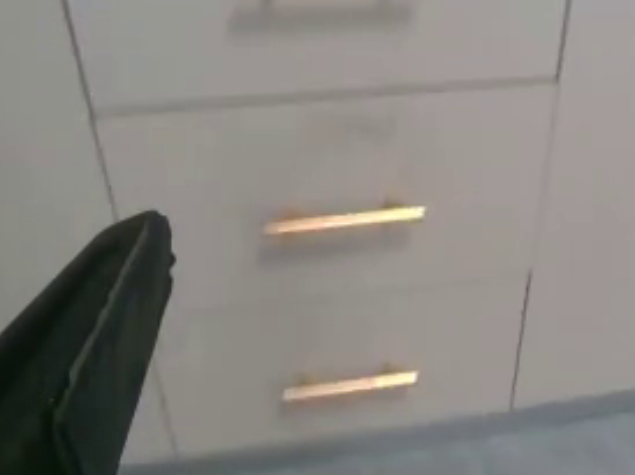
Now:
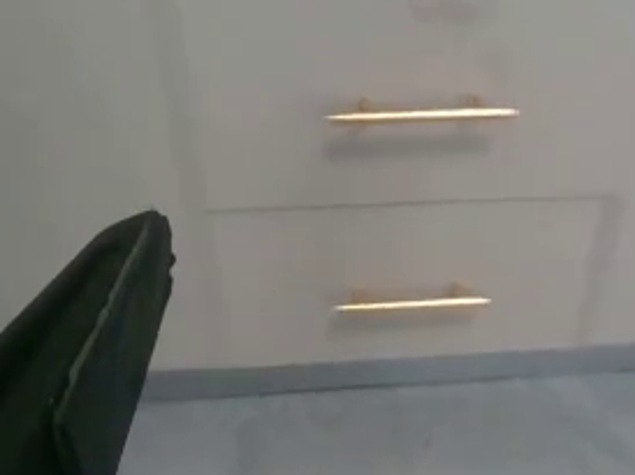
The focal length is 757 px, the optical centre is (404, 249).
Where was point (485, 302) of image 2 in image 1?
[416, 375]
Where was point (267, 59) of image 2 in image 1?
[200, 181]
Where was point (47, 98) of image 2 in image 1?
out of view
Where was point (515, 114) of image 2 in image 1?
[425, 213]
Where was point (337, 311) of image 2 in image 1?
[284, 397]
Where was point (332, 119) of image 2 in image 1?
[265, 229]
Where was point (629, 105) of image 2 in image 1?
[534, 195]
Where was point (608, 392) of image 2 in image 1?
[542, 447]
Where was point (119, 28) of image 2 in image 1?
[60, 165]
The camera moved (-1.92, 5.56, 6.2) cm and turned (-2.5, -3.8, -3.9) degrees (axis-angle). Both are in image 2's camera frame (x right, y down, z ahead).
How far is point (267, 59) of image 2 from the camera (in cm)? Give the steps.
In image 1: (200, 181)
Lens distortion: small
With the camera's turn undone = (200, 181) rotated by (2.5, 3.8, 3.9) degrees = (258, 137)
Parallax in y = 137 - 59 = 78 px
Pixels from centre = 137 - 249 = -112 px
Depth = (focal length * move down - pixels from centre * move ahead) / parallax = (757 * 5.56 - (-112) * 6.2) / 78 = (4208.92 - (-694.4)) / 78 = 4903.32 / 78 = 62.9 cm
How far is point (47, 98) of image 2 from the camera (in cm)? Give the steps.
In image 1: out of view, so can't triangulate
Depth: about 62.1 cm
